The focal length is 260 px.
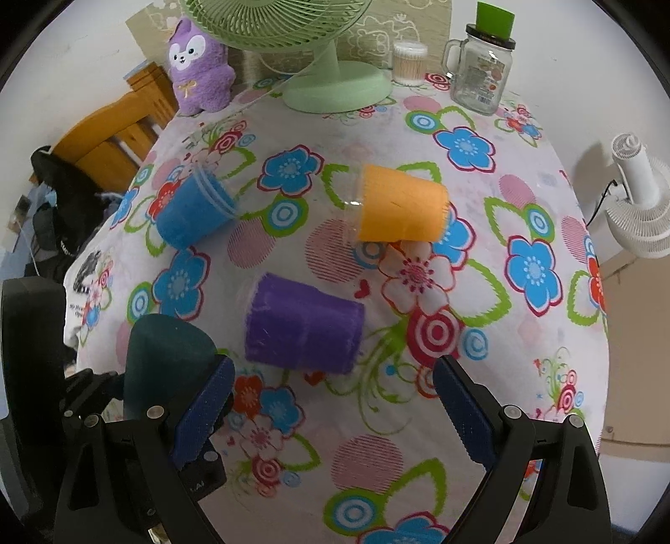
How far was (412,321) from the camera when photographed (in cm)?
20.4

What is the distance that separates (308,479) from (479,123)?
47.3 centimetres

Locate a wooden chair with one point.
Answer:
[122, 126]

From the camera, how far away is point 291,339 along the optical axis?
0.152 m

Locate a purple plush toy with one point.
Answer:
[201, 67]

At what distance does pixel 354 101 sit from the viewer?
0.972 ft

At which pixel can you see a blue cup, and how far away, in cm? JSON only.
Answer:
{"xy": [195, 211], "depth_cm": 21.0}

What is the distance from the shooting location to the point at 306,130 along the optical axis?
29.7 cm

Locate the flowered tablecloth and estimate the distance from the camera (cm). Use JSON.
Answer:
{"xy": [524, 335], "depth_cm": 18.5}

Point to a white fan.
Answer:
[641, 201]

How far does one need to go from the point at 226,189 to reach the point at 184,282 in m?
0.123

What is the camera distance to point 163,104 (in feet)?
1.204

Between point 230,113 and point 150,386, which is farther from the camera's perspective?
point 230,113

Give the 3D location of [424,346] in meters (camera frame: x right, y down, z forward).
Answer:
(0.074, 0.049, 0.196)

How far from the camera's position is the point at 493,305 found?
19.8cm

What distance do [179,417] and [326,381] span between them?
0.475 feet

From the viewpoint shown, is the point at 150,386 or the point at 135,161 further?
the point at 135,161

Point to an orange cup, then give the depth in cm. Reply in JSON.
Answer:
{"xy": [402, 209], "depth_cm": 17.8}

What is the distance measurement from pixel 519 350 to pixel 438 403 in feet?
0.295

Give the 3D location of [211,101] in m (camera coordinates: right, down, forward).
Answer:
(-0.217, -0.331, 0.335)

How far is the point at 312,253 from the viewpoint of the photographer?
0.235 m

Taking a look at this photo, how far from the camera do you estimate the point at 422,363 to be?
7.57 inches

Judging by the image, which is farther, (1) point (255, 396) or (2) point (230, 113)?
(2) point (230, 113)
